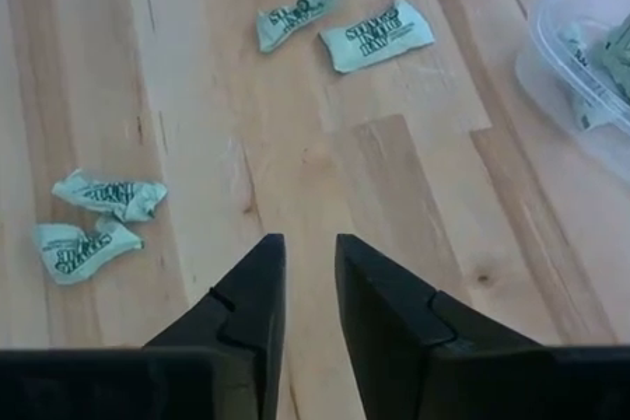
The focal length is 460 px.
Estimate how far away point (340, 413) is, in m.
0.21
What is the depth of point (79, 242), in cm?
22.6
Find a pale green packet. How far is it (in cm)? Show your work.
Position in the image: (373, 41)
Opposite edges: (332, 55), (422, 16)
Span in pixels = sqrt((422 - 332)^2 + (55 - 16)^2) = 98 px
Actual span: about 5.7 cm
Distance = focal length * actual span / span in pixels = 460 * 5.7 / 98 = 26.8 cm
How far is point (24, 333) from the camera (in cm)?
22.3
